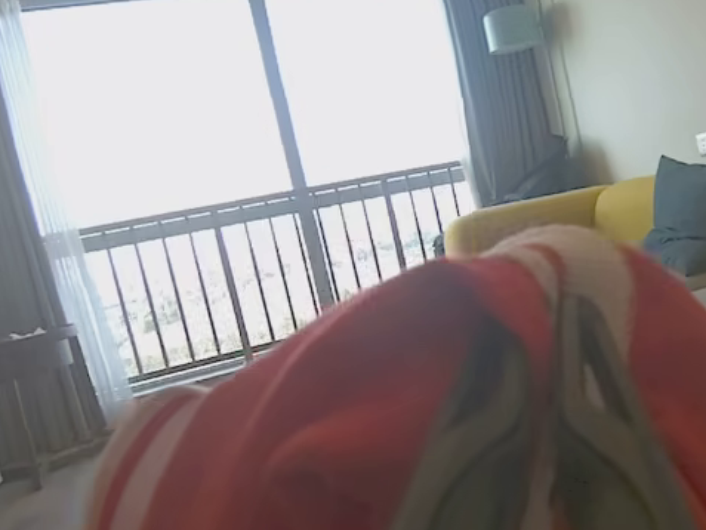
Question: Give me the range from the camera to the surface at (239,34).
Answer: I'd say 3.595 meters.

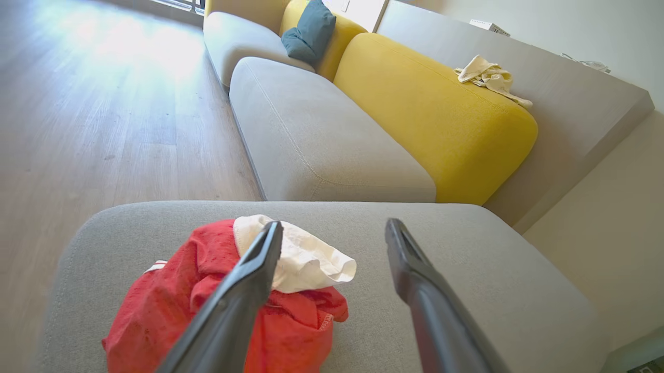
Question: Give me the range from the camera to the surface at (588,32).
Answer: I'd say 0.966 meters.

